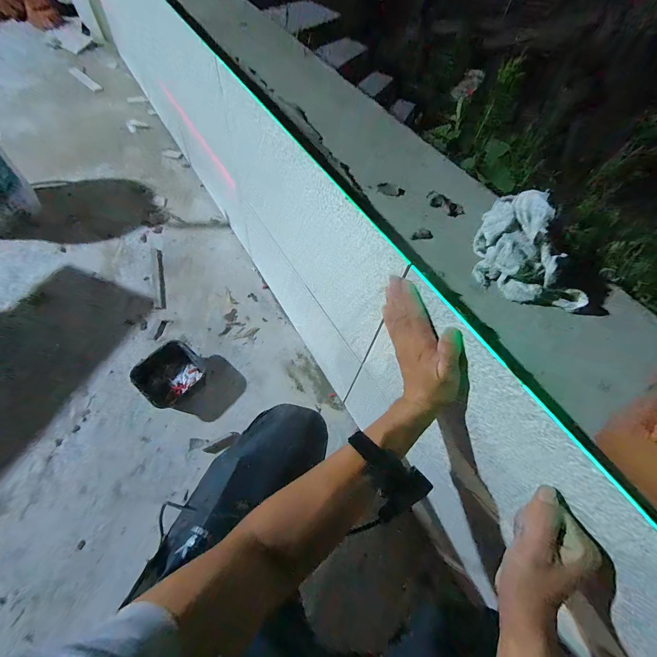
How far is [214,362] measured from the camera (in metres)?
0.834

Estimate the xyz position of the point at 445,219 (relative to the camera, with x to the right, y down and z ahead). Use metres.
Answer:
(0.171, -0.159, 0.434)

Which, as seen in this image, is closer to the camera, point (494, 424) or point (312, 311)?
point (494, 424)

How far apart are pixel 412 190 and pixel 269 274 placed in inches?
24.99

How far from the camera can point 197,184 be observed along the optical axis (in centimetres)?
124.2

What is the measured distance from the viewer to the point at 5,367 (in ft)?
3.224

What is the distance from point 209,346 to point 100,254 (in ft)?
2.075

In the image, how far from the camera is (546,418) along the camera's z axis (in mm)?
278

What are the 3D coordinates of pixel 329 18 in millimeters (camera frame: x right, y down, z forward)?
(2, -755, 726)

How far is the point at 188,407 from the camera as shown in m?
0.791

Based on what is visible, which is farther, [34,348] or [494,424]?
[34,348]

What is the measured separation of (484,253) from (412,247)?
92 mm

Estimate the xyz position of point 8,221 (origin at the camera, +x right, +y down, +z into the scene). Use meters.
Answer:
(-1.218, -0.407, 1.134)

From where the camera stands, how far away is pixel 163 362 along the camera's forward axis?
0.800m

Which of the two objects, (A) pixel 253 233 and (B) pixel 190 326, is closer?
(B) pixel 190 326

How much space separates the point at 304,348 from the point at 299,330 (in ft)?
0.194

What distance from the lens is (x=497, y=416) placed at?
33.3cm

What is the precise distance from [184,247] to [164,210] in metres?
0.210

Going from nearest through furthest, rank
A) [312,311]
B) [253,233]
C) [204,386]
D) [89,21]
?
[204,386] → [312,311] → [253,233] → [89,21]

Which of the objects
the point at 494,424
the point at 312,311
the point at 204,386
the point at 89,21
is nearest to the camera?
the point at 494,424

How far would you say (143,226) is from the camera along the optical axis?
1.109 meters

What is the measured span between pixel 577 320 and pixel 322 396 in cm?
60.3

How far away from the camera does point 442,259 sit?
0.398 meters
